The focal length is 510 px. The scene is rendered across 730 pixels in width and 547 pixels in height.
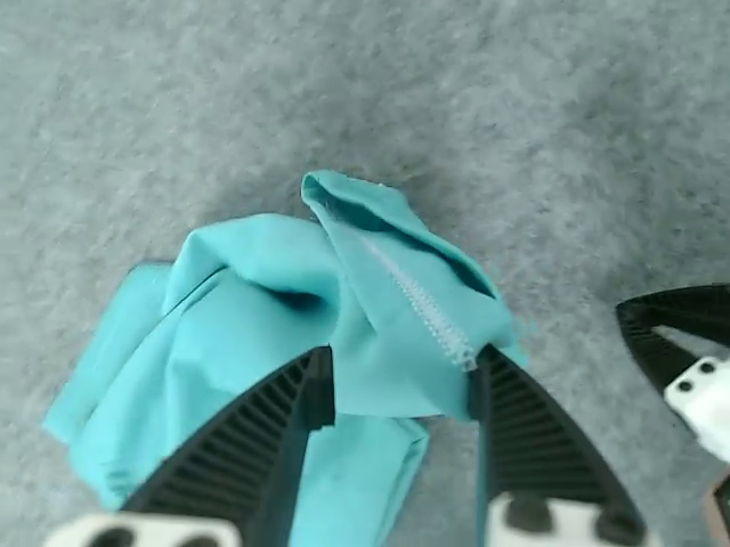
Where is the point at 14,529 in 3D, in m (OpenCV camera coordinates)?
(-0.203, 0.148, 0.297)

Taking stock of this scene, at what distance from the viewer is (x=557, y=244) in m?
0.272

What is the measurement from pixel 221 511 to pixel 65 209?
284mm

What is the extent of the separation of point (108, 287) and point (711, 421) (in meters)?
0.299

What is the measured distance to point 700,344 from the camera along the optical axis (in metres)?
0.261

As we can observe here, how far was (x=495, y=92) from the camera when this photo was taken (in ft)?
0.921

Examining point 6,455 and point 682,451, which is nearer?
point 682,451

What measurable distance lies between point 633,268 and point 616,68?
10.6 cm

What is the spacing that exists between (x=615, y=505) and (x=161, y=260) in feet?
0.892

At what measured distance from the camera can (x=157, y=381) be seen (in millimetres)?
267

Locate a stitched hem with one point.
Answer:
(416, 307)

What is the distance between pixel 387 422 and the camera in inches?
10.76

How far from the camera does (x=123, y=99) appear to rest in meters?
0.308

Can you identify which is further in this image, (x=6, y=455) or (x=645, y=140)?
(x=6, y=455)

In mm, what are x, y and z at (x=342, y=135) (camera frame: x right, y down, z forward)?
(-11, -79, 290)

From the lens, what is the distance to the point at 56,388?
0.984 feet

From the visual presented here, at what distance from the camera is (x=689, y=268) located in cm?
26.4
